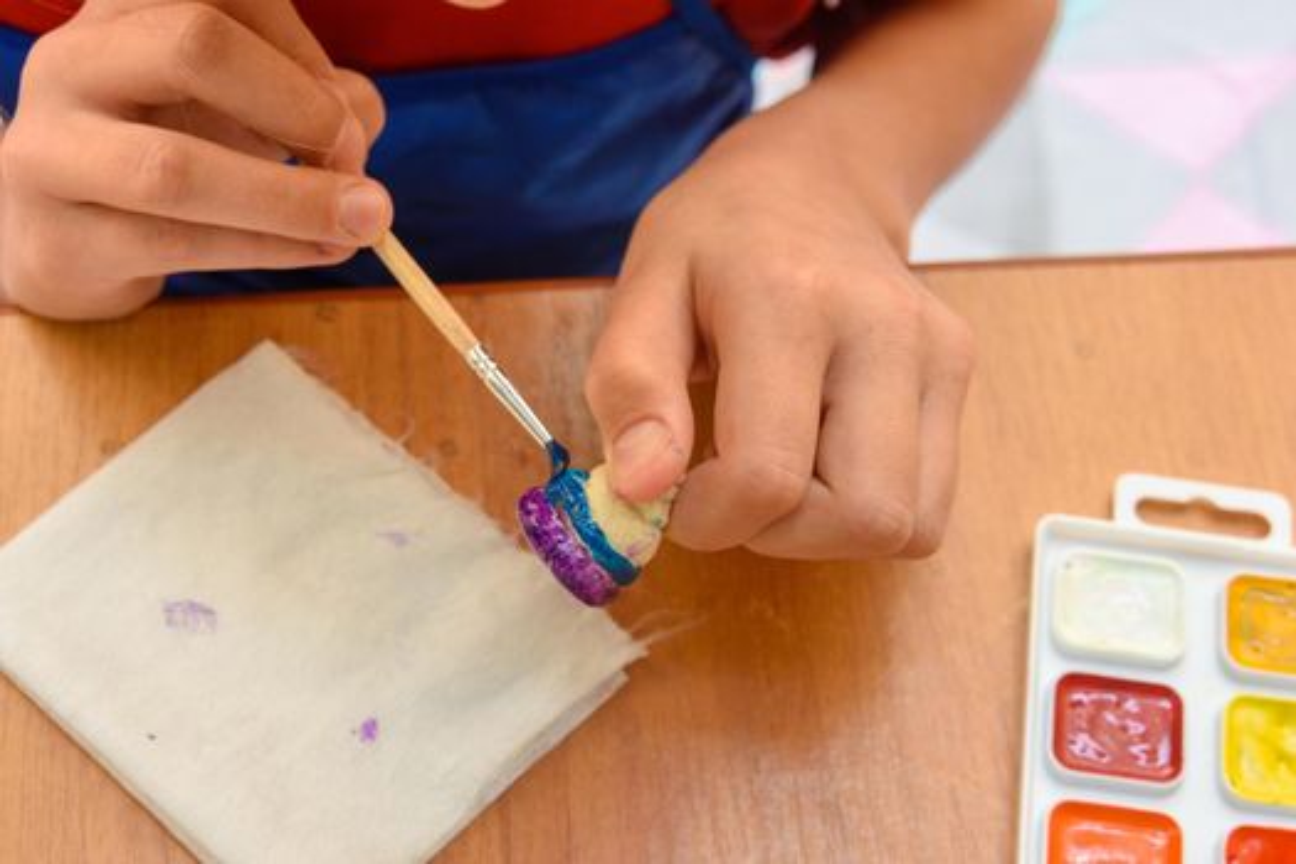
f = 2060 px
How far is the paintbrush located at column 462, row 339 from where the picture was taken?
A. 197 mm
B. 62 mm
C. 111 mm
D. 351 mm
D.

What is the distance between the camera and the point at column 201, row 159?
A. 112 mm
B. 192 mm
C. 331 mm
C.

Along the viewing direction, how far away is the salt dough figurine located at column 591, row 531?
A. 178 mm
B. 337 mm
B.

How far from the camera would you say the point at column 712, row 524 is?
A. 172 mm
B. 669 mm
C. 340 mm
C.

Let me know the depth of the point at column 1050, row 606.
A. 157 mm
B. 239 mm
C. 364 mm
C.

